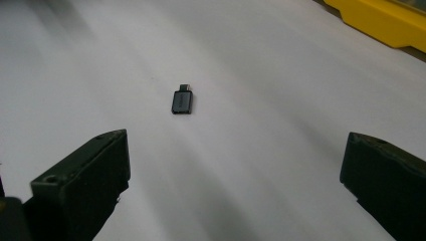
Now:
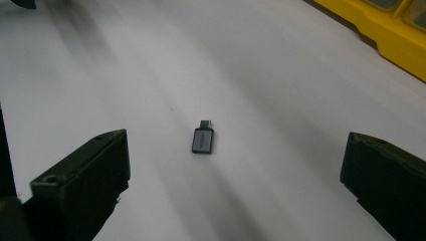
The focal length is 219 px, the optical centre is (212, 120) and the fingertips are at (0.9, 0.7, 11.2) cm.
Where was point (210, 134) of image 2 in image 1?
[189, 95]
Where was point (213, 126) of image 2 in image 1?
[192, 89]
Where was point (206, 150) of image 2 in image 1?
[185, 109]
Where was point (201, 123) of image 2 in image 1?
[180, 87]
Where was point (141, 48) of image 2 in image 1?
[120, 27]
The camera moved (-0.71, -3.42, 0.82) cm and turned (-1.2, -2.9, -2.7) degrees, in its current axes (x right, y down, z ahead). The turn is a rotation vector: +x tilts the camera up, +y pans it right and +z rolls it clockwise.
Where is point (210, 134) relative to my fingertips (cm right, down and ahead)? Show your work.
Match in image 1: (189, 95)
Lens distortion: small
Corrected for the turn = (189, 95) rotated by (1.2, 2.9, 2.7) degrees = (201, 90)
Parallax in y = 90 - 134 = -44 px
Pixels from centre = 90 - 120 = -30 px
Depth = (focal length * move down - pixels from centre * move ahead) / parallax = (219 * (-3.42) - (-30) * 0.82) / (-44) = (-748.98 - (-24.6)) / (-44) = -724.38 / (-44) = 16.5 cm
Right of the camera = (x - centre x) * depth / focal length = (210 - 212) * 16.5 / 219 = -0.2 cm
Down from the camera = (y - centre y) * depth / focal length = (134 - 120) * 16.5 / 219 = 1.1 cm
Offset = (right, down, depth) - fingertips = (-0.2, 1.1, 16.5) - (0.9, 0.7, 11.2) = (-1.1, 0.4, 5.3) cm
Between the fingers? no
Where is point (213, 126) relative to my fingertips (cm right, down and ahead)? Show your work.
Match in image 1: (192, 89)
Lens distortion: small
Corrected for the turn = (192, 89) rotated by (1.2, 2.9, 2.7) degrees = (205, 84)
Parallax in y = 84 - 126 = -42 px
Pixels from centre = 84 - 120 = -36 px
Depth = (focal length * move down - pixels from centre * move ahead) / parallax = (219 * (-3.42) - (-36) * 0.82) / (-42) = (-748.98 - (-29.52)) / (-42) = -719.46 / (-42) = 17.1 cm
Right of the camera = (x - centre x) * depth / focal length = (213 - 212) * 17.1 / 219 = 0.1 cm
Down from the camera = (y - centre y) * depth / focal length = (126 - 120) * 17.1 / 219 = 0.5 cm
Offset = (right, down, depth) - fingertips = (0.1, 0.5, 17.1) - (0.9, 0.7, 11.2) = (-0.8, -0.2, 5.9) cm
Between the fingers? no
